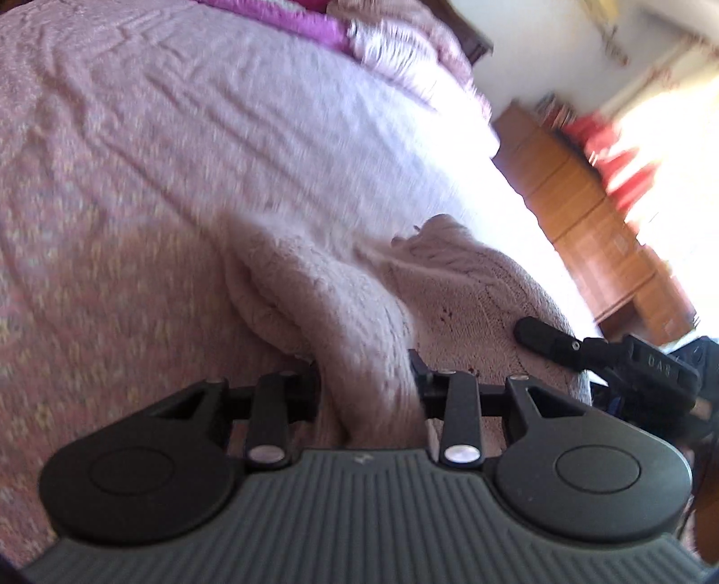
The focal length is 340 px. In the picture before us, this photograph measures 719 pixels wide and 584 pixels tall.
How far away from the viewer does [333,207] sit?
33.6 centimetres

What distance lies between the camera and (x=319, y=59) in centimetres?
79.6

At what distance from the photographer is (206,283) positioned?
200mm

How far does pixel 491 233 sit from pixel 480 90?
2.04 m

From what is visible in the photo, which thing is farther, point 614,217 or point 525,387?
point 614,217

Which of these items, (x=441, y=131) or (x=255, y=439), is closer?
(x=255, y=439)

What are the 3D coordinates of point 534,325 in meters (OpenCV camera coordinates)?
(0.118, 0.035, 0.210)

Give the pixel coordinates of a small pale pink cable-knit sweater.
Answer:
[341,315]

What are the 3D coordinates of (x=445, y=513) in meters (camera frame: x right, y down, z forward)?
(0.013, 0.039, 0.044)

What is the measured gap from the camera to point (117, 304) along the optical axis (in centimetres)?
14.9

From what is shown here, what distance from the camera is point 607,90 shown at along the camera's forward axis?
1.90m

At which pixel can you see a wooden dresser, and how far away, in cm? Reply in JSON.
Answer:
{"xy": [597, 233], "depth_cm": 147.5}

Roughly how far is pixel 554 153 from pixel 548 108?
0.68 metres

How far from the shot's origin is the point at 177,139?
0.845 feet

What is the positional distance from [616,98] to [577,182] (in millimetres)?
862

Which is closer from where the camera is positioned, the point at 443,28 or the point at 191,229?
the point at 191,229

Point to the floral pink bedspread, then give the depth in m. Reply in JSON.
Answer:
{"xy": [112, 224], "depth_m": 0.171}

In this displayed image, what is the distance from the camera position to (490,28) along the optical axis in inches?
67.03

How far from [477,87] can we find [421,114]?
1436 mm

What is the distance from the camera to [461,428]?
2.71 inches
